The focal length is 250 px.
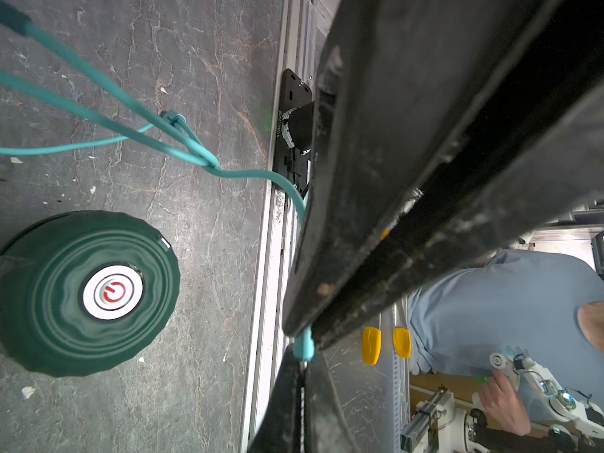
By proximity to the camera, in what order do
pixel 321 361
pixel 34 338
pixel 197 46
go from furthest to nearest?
pixel 197 46
pixel 34 338
pixel 321 361

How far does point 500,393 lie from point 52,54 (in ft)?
3.328

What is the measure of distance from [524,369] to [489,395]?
11.4cm

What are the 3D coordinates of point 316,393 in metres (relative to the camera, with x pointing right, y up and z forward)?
(0.004, -0.045, 0.075)

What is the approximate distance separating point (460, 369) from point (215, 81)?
0.960 metres

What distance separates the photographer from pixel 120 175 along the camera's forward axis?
0.235m

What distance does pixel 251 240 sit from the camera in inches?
13.64

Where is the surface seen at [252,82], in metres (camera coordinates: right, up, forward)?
(-0.073, 0.199, 0.365)

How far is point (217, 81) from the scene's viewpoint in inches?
12.61

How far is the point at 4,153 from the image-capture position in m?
0.182

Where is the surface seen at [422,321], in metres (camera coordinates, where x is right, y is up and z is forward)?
(0.398, -0.291, 0.848)

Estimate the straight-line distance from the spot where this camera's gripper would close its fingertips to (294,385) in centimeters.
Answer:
2.0

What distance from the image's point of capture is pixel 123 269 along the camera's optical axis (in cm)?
13.8

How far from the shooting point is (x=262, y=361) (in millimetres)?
344

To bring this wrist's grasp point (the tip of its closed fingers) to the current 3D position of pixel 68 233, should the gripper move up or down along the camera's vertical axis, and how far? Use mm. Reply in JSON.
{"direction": "up", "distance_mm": 44}

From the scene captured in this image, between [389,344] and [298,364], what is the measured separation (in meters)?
0.629

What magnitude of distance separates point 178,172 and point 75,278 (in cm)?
17.4

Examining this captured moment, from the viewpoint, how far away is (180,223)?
0.274m

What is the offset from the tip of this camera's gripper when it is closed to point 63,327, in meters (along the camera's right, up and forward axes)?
(-0.111, 0.003, 0.022)

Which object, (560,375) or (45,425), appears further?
(560,375)

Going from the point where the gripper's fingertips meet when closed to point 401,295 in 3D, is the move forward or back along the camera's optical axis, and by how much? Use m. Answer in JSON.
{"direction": "back", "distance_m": 0.033}

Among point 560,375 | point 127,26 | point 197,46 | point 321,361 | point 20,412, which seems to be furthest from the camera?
point 560,375

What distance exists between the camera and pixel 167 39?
27.5 centimetres

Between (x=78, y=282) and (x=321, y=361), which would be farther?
(x=78, y=282)

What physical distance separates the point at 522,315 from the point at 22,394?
983mm

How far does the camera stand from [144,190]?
24.9 centimetres

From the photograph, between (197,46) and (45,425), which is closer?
(45,425)
